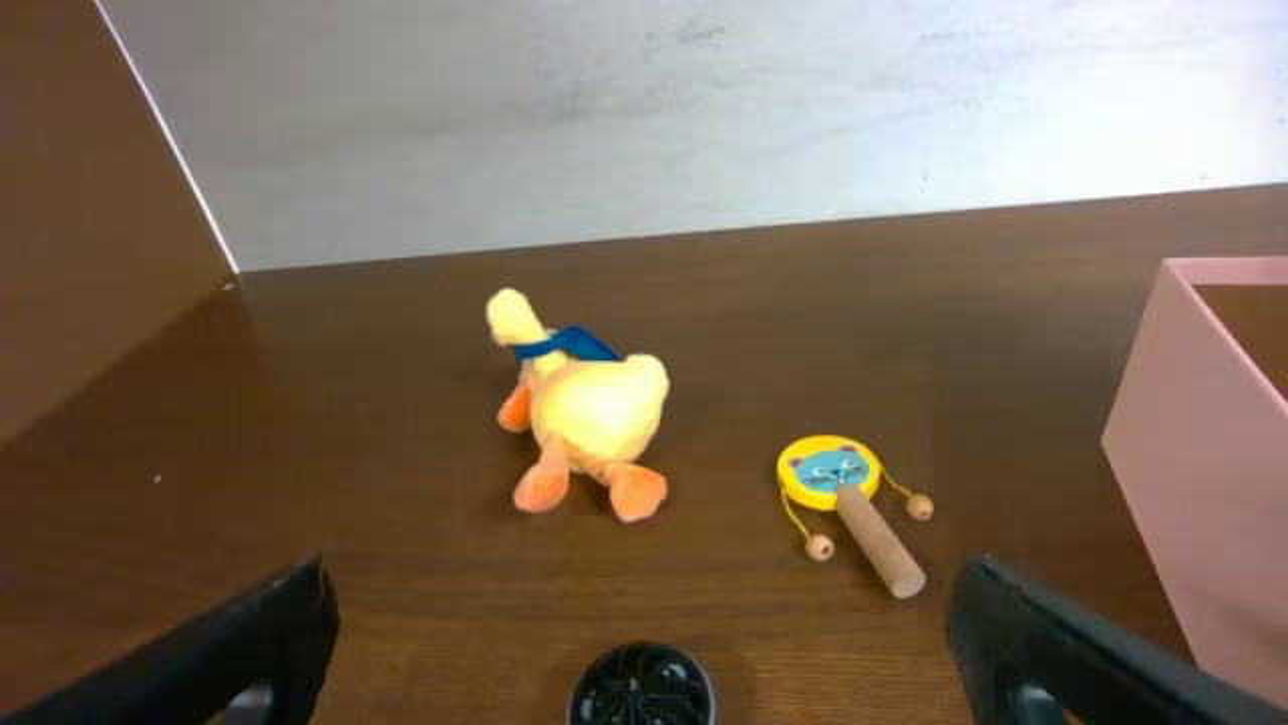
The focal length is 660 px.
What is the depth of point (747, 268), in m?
0.546
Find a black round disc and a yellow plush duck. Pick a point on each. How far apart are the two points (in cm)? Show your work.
Black round disc: at (640, 685), depth ≈ 23.5 cm
Yellow plush duck: at (588, 401), depth ≈ 33.5 cm
Difference in the image plane ≈ 10.1 cm
Depth difference = 33.5 − 23.5 = 10.0 cm
Straight-line distance = √(difference in the image plane² + depth difference²) = √(10.1² + 10.0²) = 14.2 cm
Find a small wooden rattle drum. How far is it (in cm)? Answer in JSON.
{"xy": [830, 466], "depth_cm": 32.9}
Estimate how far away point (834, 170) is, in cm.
57.9
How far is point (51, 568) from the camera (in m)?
0.363
